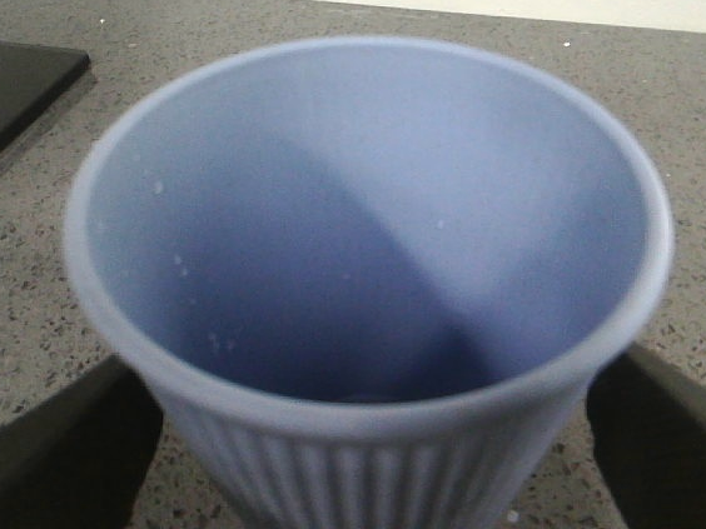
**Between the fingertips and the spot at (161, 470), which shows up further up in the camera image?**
The fingertips.

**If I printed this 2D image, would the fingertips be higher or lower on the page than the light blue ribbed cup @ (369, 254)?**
Lower.

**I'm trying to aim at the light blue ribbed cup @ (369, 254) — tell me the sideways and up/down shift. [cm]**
Left 0.5 cm, up 1.7 cm.

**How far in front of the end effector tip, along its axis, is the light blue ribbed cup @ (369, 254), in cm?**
2.2 cm.

